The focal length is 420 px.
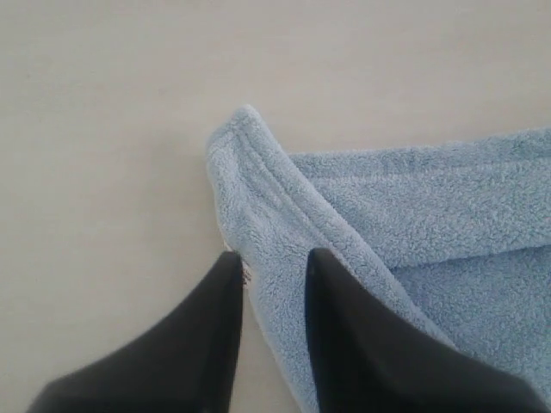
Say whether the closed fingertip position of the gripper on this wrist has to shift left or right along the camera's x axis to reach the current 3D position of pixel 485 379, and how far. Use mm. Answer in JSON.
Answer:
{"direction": "right", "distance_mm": 26}

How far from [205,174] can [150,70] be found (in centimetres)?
12.1

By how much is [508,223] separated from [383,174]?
81 millimetres

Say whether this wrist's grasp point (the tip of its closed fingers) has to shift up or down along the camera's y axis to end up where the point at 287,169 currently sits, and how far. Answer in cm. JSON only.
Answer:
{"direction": "up", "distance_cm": 4.4}

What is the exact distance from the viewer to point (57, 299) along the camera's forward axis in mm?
298

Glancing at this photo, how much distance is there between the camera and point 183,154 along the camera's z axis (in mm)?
332

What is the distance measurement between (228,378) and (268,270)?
165 millimetres

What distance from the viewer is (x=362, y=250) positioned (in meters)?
0.26

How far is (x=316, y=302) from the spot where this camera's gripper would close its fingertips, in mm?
19

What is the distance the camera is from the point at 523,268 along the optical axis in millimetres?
253

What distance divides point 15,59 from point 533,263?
464 millimetres

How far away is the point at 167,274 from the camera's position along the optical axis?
293 mm

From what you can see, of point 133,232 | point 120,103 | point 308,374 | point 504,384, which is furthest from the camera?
point 120,103

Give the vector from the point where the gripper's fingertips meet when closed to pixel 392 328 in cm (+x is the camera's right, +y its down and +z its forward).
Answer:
(1.9, -0.7, -4.3)

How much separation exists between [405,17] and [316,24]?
0.07m

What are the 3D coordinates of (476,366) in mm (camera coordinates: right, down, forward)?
(29, 26, 61)

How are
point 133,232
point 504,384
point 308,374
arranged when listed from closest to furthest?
point 504,384 < point 308,374 < point 133,232

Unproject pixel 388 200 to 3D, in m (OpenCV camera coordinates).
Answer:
(0.077, 0.009, 0.283)

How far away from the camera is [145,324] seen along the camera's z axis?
0.28 meters

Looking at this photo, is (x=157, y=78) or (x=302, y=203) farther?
(x=157, y=78)

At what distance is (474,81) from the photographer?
0.32m

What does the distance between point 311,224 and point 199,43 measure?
0.21m

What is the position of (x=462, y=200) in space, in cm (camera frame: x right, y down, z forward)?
(12.0, 0.9, 27.1)

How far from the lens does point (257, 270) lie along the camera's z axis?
0.26 metres

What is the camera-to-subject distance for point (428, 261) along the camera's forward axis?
10.16 inches

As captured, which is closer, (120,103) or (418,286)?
(418,286)

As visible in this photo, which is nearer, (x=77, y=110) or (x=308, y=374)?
(x=308, y=374)
